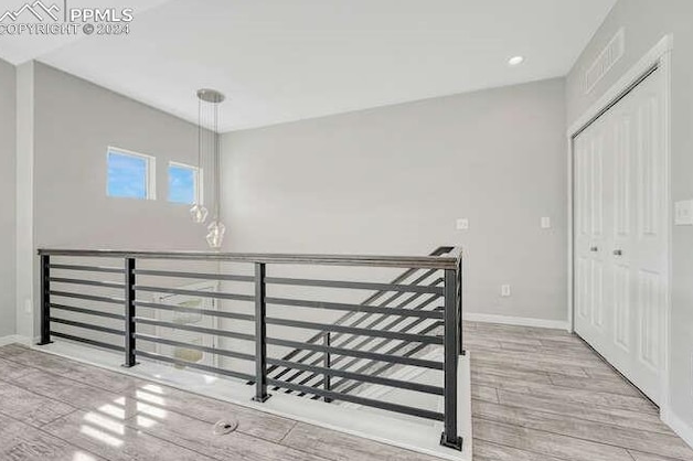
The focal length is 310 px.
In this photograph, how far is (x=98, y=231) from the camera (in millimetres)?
3677

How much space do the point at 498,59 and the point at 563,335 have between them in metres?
2.86

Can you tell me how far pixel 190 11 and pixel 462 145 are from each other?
3.07 meters

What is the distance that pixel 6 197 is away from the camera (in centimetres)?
313

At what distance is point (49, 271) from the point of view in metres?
2.98

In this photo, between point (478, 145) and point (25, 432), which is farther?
point (478, 145)

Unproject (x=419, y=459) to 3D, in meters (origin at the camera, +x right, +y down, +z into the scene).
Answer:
(0.33, 1.04, 1.41)

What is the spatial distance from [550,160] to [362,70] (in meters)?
2.29

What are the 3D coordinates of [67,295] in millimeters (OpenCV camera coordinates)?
(-2372, 549, 2648)

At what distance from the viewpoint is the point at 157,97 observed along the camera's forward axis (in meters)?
4.00

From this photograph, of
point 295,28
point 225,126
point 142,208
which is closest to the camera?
point 295,28

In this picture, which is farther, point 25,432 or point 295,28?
point 295,28

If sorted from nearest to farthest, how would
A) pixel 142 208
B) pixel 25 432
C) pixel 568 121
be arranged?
1. pixel 25 432
2. pixel 568 121
3. pixel 142 208

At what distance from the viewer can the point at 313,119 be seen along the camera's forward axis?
15.3 ft

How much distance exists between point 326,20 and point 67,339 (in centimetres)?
371

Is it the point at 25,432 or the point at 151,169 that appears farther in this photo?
the point at 151,169

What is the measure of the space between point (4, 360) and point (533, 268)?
16.9 feet

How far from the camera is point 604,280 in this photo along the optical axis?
2.59 m

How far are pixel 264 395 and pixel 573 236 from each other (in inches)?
130

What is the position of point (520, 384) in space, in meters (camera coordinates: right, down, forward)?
(1.21, 1.07, 2.14)

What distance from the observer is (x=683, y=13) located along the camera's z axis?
161 cm

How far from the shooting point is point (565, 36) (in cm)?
273

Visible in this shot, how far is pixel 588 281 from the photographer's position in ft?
9.51
